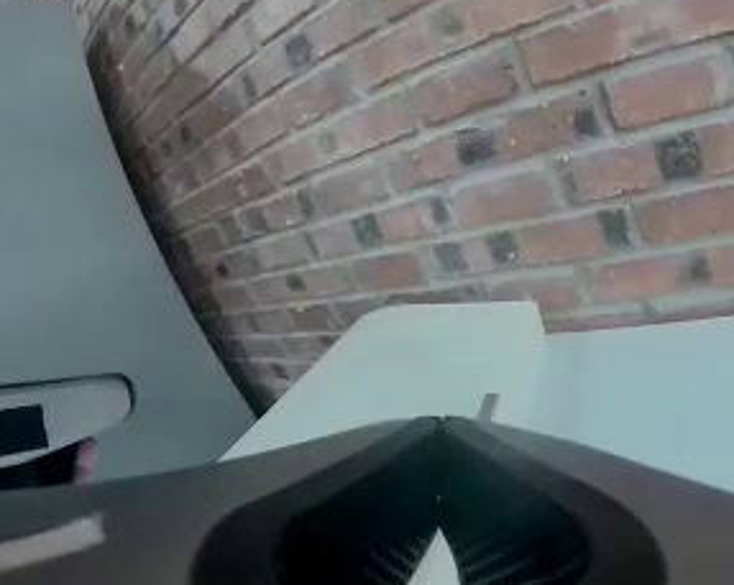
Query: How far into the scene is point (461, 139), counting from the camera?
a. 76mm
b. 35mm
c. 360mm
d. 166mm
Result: c. 360mm
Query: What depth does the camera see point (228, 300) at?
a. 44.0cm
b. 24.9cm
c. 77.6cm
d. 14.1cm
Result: c. 77.6cm
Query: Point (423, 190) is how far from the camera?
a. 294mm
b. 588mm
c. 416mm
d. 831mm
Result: c. 416mm
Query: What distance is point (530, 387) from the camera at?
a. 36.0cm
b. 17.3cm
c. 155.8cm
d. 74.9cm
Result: a. 36.0cm
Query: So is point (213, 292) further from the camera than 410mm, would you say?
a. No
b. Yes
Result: b. Yes
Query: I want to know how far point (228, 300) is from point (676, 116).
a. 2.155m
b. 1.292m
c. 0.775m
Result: c. 0.775m
